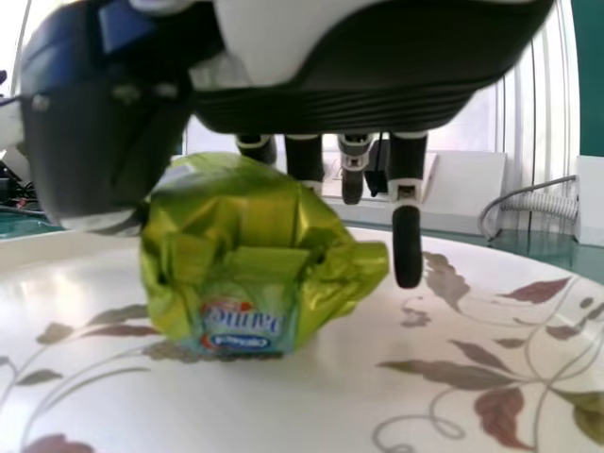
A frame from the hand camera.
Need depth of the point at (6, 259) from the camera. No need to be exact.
15 centimetres
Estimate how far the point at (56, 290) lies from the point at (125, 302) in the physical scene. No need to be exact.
4 centimetres
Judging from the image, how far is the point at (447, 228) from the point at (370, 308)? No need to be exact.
28 centimetres
